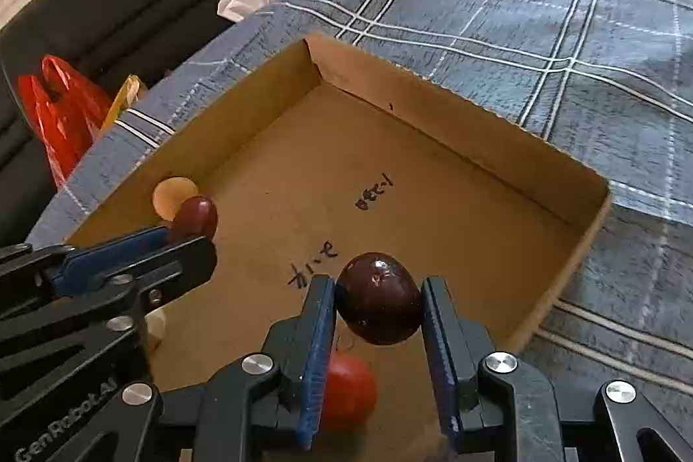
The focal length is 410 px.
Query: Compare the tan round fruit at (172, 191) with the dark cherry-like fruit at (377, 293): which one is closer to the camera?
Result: Closer: the dark cherry-like fruit
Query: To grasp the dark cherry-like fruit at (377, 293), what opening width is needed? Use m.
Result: 0.023 meters or so.
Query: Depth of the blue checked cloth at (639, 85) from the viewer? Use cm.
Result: Roughly 20.5 centimeters.
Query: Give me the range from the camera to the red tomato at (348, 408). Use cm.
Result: Estimated at 12.3 centimeters.
